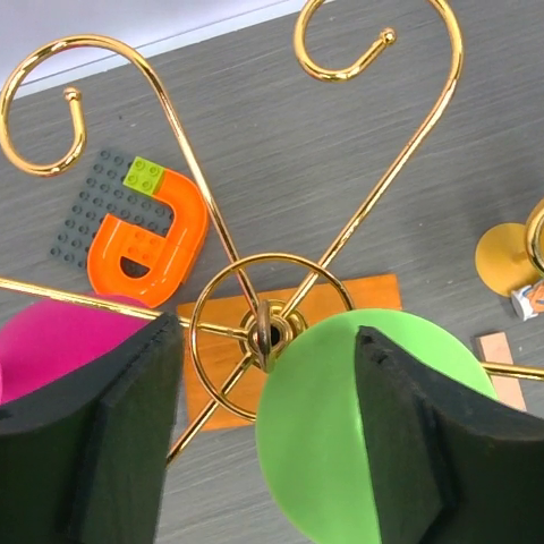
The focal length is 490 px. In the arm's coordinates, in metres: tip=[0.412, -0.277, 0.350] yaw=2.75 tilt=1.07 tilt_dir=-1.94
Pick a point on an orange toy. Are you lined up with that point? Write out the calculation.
Orange toy: pixel (166, 254)
Where the gripper would land if lowered vertically: (284, 359)
Error right in the image ≈ -0.113 m
Error up in the image ≈ 0.099 m
Image right, in the arm's axes = (cos(yaw), sin(yaw)) = (cos(2.75), sin(2.75)) = (-0.924, 0.382)
Image up, in the arm's axes = (-sin(yaw), cos(yaw)) = (-0.382, -0.924)
Move = error right * image right + error up * image up = -0.113 * (-0.924, 0.382) + 0.099 * (-0.382, -0.924) = (0.067, -0.135) m
Target = tip + move = (0.412, -0.277) + (0.067, -0.135) = (0.479, -0.412) m
Length of the move = sqrt(0.067^2 + (-0.135)^2) = 0.151 m
Lined up (within 0.02 m)? 0.151 >= 0.02, so no
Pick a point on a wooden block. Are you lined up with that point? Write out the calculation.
Wooden block: pixel (375, 294)
Where the gripper would land if lowered vertically: (284, 359)
Error right in the image ≈ 0.088 m
Error up in the image ≈ 0.060 m
Image right, in the arm's axes = (cos(yaw), sin(yaw)) = (cos(2.75), sin(2.75)) = (-0.924, 0.382)
Image up, in the arm's axes = (-sin(yaw), cos(yaw)) = (-0.382, -0.924)
Move = error right * image right + error up * image up = 0.088 * (-0.924, 0.382) + 0.060 * (-0.382, -0.924) = (-0.104, -0.022) m
Target = tip + move = (0.412, -0.277) + (-0.104, -0.022) = (0.308, -0.299) m
Length of the move = sqrt((-0.104)^2 + (-0.022)^2) = 0.106 m
Lined up (within 0.02 m)? 0.106 >= 0.02, so no
